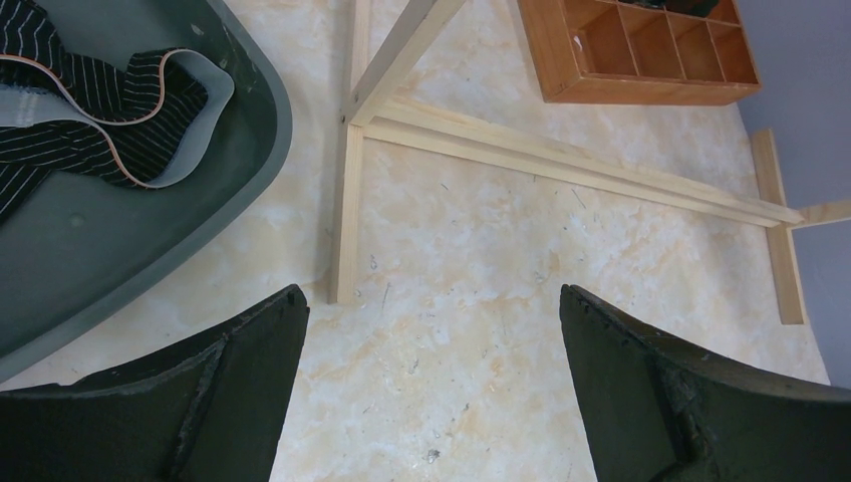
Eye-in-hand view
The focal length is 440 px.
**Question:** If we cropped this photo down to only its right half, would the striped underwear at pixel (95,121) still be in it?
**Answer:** no

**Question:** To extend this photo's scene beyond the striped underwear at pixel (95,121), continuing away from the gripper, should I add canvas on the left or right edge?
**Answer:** left

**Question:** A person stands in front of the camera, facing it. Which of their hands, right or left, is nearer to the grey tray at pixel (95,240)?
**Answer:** right

